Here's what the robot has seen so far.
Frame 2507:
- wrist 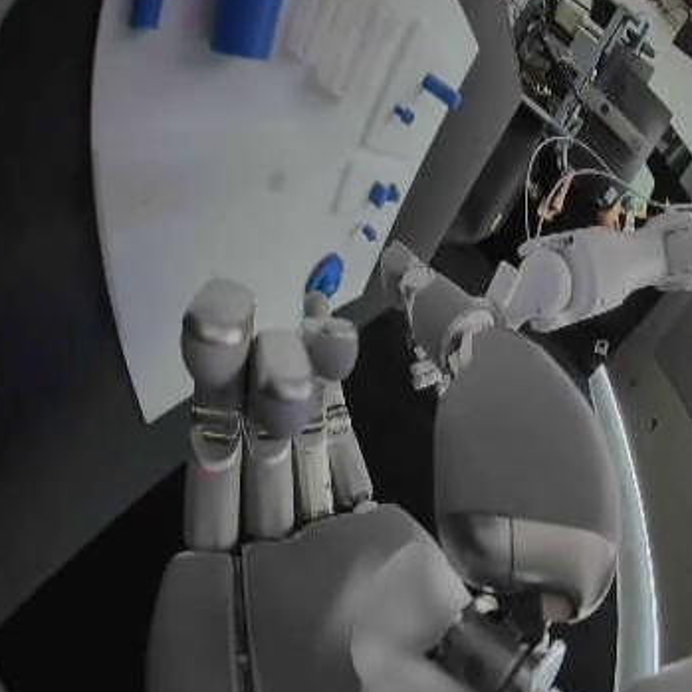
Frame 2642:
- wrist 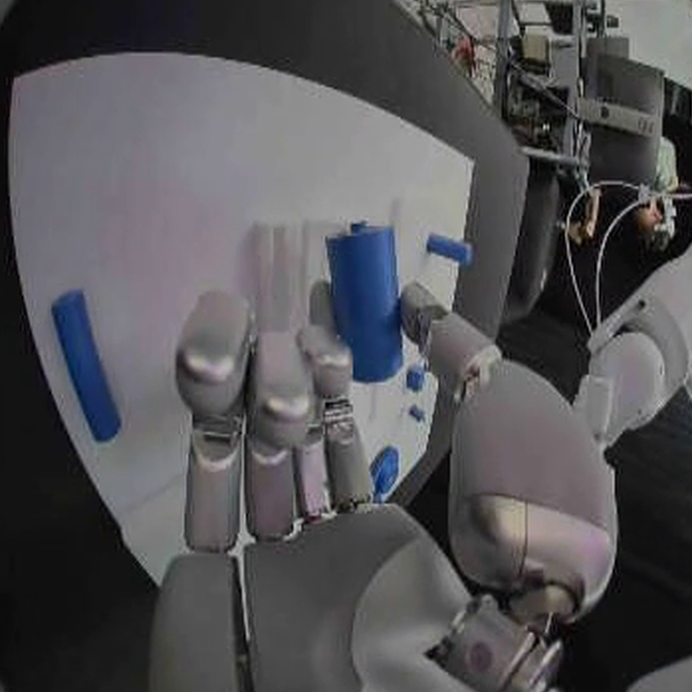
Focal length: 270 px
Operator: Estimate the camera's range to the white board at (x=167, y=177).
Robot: About 0.089 m from the camera.
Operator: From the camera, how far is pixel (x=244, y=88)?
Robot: 0.096 m or so.
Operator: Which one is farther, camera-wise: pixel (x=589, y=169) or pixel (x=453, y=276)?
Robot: Pixel (x=589, y=169) is farther.
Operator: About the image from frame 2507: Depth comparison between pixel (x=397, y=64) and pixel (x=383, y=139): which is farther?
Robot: pixel (x=383, y=139)
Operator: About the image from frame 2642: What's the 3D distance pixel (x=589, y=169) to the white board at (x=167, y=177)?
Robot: The distance is about 1.381 m.
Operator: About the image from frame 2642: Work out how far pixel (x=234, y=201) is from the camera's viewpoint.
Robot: Estimated at 0.114 m.
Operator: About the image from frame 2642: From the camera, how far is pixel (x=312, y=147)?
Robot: I'd say 0.131 m.
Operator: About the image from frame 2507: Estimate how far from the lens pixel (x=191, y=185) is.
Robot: 0.142 m, roughly.
